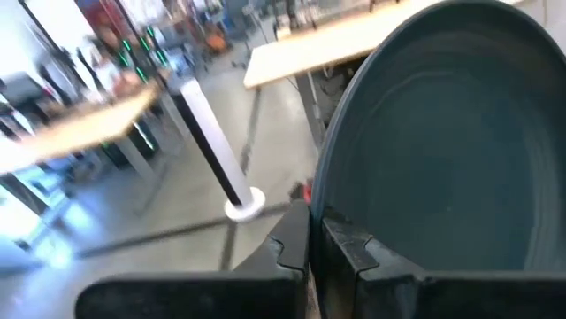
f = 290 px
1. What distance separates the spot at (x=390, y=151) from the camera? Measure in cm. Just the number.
14.2
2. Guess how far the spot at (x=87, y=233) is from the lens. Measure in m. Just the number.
2.468
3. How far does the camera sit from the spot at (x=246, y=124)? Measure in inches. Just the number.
123.4
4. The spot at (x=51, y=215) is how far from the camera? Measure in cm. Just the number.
291.1
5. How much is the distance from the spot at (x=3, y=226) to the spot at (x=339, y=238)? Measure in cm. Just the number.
404.5
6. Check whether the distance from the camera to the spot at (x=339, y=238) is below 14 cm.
yes
